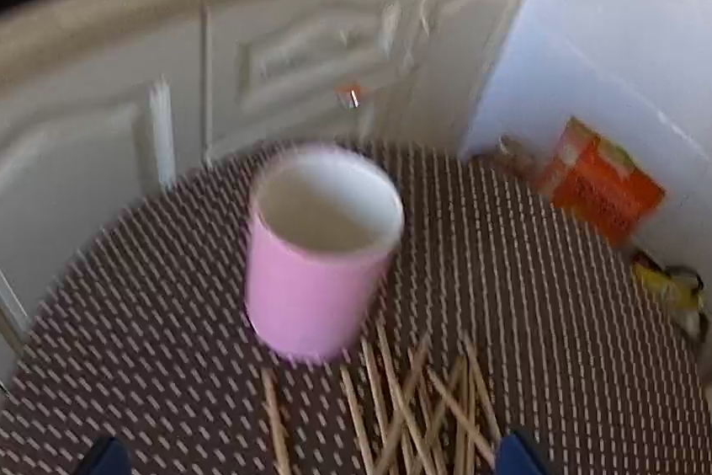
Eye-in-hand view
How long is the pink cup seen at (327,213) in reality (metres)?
Around 0.145m, longest side.
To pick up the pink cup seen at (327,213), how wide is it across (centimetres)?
Somewhere near 8.6cm.
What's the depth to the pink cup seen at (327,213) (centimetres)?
34.6cm or so.
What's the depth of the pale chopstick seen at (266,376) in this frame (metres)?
About 0.346m.
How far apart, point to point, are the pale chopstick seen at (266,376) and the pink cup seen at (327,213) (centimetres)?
Just about 11.7cm.
